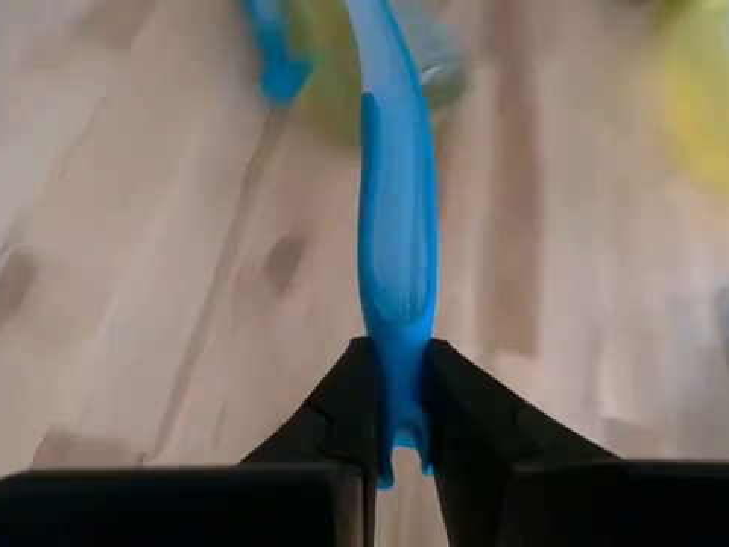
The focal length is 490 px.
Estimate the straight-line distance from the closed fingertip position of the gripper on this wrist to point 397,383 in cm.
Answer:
1.4

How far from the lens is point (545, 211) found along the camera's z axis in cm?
32.4

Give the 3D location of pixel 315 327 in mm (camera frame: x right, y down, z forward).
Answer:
(-24, 26, 236)

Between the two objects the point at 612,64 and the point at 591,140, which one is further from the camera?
the point at 612,64

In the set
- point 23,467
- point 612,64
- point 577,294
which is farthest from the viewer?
point 612,64

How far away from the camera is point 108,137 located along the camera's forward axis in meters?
0.237

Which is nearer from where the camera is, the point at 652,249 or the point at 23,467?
the point at 23,467

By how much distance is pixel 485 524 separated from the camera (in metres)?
0.065

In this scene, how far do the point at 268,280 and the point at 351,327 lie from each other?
0.047m

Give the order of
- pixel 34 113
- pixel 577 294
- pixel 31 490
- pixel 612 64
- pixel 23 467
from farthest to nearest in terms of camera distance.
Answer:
pixel 612 64, pixel 577 294, pixel 34 113, pixel 23 467, pixel 31 490

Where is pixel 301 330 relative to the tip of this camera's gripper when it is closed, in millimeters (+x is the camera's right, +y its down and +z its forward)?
(-39, 9, 124)

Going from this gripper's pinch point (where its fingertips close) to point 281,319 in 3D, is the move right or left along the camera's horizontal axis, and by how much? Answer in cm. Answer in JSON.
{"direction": "left", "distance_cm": 4.9}

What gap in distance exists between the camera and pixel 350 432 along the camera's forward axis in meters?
0.065

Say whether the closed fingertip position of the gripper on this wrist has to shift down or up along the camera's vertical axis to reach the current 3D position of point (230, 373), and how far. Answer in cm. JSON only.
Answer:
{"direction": "down", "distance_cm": 2.5}

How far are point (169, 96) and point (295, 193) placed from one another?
8.4 cm

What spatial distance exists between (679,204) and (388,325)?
0.374 metres

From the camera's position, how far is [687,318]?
0.332m

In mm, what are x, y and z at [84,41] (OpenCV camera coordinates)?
(-147, -121, 252)

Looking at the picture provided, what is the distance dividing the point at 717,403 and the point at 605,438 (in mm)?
101

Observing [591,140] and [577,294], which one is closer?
[577,294]

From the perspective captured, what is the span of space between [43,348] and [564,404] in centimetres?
25.4

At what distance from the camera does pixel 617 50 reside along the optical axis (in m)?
0.435

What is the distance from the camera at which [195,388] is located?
0.207 meters

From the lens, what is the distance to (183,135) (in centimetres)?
25.1

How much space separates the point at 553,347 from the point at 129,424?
22.2 centimetres

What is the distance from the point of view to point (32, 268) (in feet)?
0.665

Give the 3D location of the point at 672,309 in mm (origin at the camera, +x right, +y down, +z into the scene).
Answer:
(207, 24, 330)
